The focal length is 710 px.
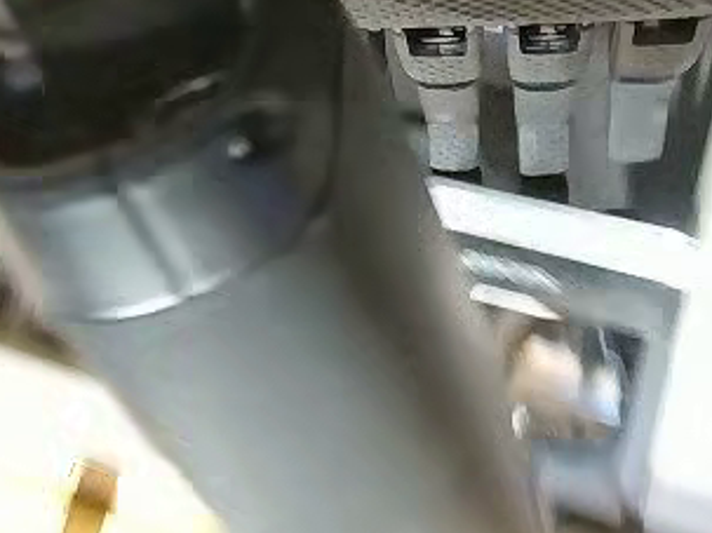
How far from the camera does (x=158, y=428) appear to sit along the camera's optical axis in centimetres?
7.4

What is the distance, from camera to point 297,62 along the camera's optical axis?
6.1 cm

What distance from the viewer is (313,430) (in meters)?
0.072

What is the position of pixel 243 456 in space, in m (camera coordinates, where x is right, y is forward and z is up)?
(-0.011, 0.074, -0.019)

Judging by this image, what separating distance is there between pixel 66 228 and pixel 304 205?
0.058ft

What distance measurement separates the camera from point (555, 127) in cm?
17.4

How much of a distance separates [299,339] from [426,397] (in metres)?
0.018

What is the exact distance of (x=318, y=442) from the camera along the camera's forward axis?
0.240 feet

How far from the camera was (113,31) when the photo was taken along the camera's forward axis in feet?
0.194

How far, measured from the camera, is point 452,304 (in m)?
0.078

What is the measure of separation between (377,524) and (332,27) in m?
0.054

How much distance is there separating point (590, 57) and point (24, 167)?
4.76 inches

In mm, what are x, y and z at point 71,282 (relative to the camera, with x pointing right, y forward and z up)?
(-22, 63, -2)

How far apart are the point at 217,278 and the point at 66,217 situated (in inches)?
0.45

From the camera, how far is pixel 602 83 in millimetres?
154

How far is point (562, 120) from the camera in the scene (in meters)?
0.173

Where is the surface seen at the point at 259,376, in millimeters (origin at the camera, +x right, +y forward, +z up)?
(-9, 67, -10)
